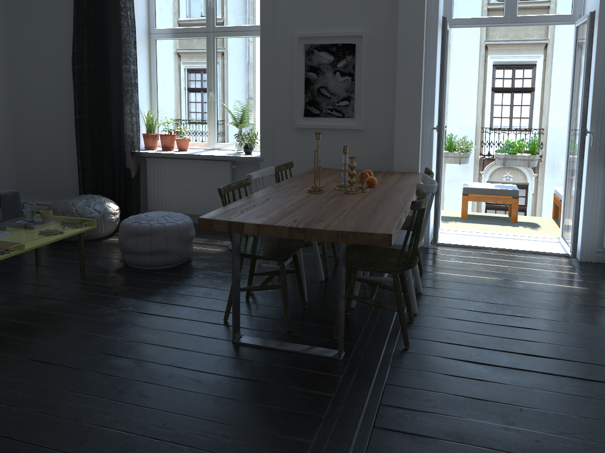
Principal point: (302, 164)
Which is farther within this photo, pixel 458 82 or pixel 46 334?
pixel 458 82

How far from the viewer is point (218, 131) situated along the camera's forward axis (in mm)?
5844

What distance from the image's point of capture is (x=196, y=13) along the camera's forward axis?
5760mm

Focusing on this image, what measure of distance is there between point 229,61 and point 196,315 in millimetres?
3226

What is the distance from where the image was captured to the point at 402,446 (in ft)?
6.66

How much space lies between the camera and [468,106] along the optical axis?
487 inches

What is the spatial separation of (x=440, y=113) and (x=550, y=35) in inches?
344

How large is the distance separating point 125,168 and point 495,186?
13.6ft

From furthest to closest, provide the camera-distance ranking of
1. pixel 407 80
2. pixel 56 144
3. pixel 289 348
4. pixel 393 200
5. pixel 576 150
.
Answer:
1. pixel 576 150
2. pixel 56 144
3. pixel 407 80
4. pixel 393 200
5. pixel 289 348

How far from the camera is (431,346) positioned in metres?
2.86

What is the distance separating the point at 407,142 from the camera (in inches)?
180

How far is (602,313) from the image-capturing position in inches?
131

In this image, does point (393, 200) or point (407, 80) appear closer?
point (393, 200)

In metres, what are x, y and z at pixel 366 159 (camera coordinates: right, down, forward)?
(0.60, -0.05, 4.89)

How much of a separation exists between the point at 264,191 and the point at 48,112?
364cm

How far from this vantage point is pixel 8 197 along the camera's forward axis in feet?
15.4

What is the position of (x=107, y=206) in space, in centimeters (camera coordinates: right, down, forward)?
(-188, 40, 501)

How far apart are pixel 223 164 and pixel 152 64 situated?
1.59 meters

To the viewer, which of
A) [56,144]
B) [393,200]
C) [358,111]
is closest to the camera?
[393,200]

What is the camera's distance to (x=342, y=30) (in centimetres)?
482

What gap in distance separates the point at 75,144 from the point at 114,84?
3.08ft

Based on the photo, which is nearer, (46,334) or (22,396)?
(22,396)

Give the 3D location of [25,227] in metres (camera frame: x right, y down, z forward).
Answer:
(-5.57, 1.28, 10.46)
